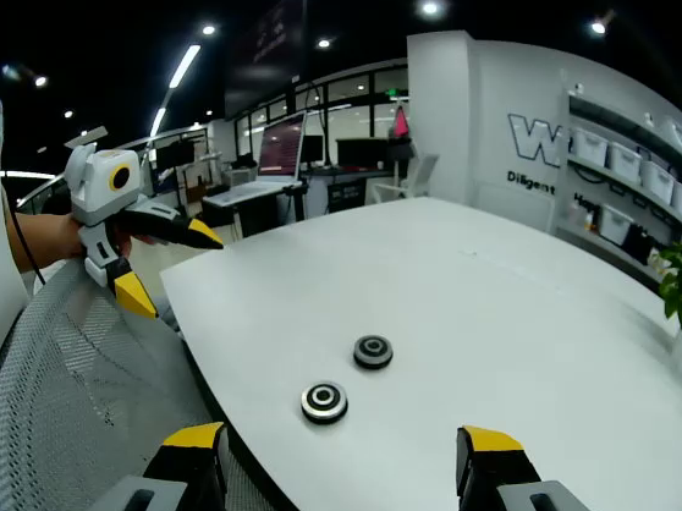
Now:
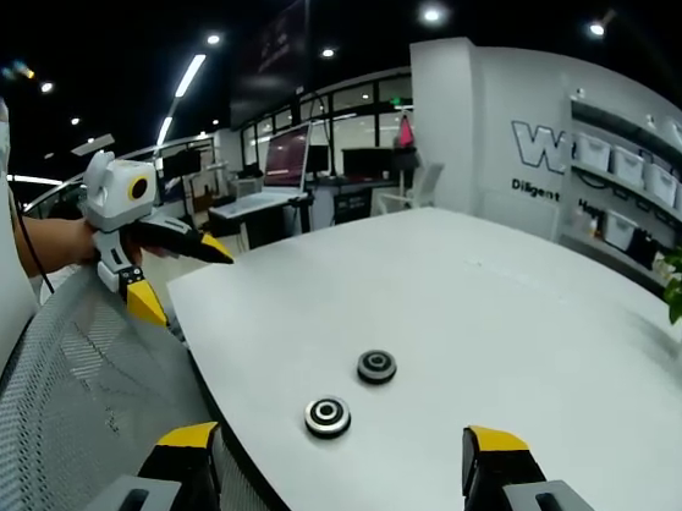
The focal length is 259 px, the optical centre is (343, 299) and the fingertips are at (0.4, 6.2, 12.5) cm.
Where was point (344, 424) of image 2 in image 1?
[341, 410]
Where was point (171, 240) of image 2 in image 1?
[159, 227]
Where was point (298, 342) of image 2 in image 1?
[293, 329]
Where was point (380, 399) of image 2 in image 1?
[377, 384]
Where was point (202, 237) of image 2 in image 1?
[190, 222]
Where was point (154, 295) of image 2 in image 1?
[142, 287]
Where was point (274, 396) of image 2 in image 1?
[269, 383]
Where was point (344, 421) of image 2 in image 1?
[340, 406]
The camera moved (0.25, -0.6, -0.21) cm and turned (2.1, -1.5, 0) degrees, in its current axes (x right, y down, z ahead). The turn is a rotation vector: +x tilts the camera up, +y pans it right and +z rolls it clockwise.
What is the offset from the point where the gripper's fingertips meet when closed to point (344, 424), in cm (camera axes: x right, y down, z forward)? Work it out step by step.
Match in image 1: (341, 410)
Lens distortion: small
Corrected for the turn = (341, 410) rotated by (-2.1, 1.5, 0) degrees = (348, 421)
Parallax in x = 348 - 344 = 4 px, too small to triangulate
Estimated depth ≈ 21.2 cm
Right of the camera ≈ 0.1 cm
Down from the camera ≈ 11.1 cm
Offset = (right, down, depth) - fingertips = (0.1, 11.1, 21.2) - (0.4, 6.2, 12.5) = (-0.3, 4.9, 8.7) cm
If I closed now, would that point be between the fingertips? no
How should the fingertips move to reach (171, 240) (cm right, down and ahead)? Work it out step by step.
Match in image 1: (159, 227)
Lens distortion: too large to triangulate
Estimated depth ≈ 23.7 cm
Right of the camera ≈ -19.2 cm
Down from the camera ≈ -6.7 cm
Offset = (right, down, depth) - fingertips = (-19.2, -6.7, 23.7) - (0.4, 6.2, 12.5) = (-19.6, -12.9, 11.2) cm
If I closed now, would that point be between the fingertips? no
